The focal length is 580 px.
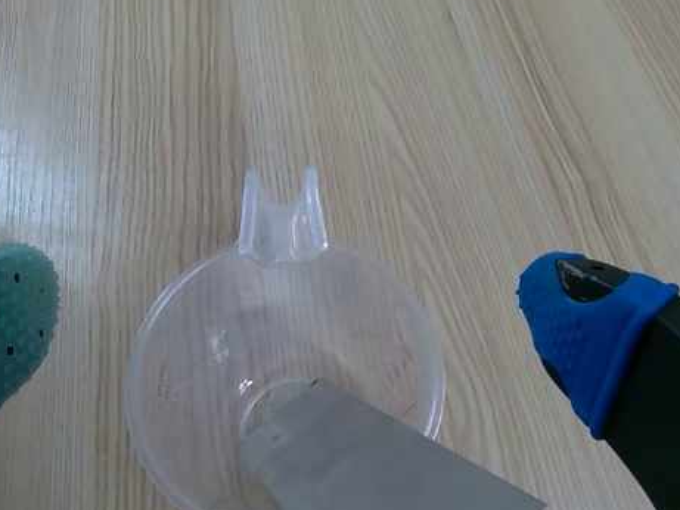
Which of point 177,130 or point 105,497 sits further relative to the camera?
point 177,130

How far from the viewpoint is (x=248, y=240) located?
28.8 centimetres

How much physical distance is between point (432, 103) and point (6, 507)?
0.29 m

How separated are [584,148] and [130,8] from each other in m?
0.29

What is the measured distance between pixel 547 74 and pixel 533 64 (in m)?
0.01

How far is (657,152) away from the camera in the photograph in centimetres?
32.6

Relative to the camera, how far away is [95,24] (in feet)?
1.19

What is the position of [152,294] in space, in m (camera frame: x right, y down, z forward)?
(-0.090, 0.019, 0.277)

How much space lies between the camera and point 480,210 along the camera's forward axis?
0.30 m

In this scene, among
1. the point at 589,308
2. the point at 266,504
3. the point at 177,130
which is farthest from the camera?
the point at 177,130

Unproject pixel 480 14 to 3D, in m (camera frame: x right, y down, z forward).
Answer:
(0.092, -0.159, 0.377)

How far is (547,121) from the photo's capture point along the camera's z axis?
13.17 inches

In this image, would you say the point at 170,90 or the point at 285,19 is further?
the point at 285,19

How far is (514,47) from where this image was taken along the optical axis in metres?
0.36

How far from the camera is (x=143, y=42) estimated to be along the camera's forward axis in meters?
0.36

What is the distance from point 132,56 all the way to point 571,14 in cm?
28.5

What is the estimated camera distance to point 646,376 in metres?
0.09

